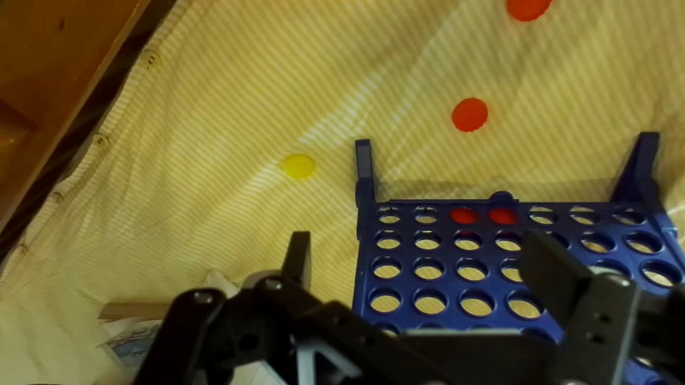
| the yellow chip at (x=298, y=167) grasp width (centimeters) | 3.3 |
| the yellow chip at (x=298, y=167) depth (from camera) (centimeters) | 41.0 |
